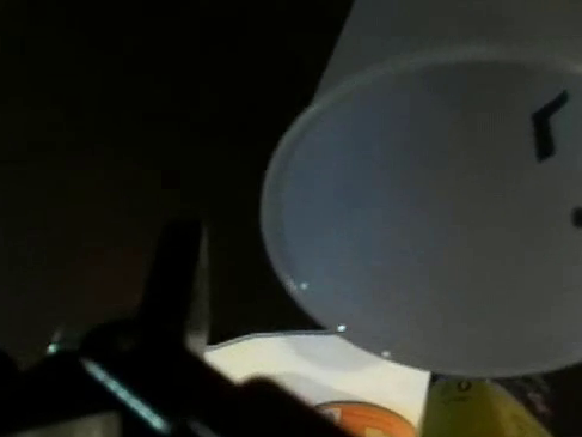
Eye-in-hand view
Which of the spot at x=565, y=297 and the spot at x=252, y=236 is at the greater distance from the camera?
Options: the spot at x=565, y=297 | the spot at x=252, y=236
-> the spot at x=252, y=236
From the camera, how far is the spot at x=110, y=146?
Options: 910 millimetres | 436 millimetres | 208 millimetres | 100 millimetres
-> 436 millimetres
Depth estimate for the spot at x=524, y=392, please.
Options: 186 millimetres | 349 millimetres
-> 349 millimetres
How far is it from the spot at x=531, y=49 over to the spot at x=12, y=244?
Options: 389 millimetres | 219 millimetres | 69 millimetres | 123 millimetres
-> 389 millimetres
